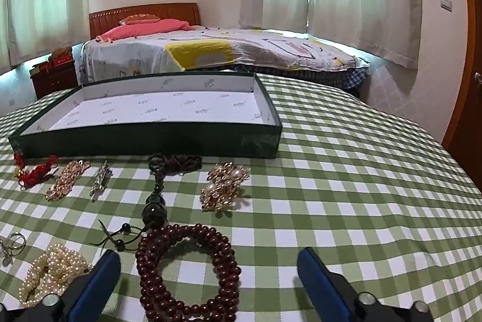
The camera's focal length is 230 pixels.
> is the brooch thinner than 1 cm across
no
> i need the depth for the brooch
In cm, please.
16
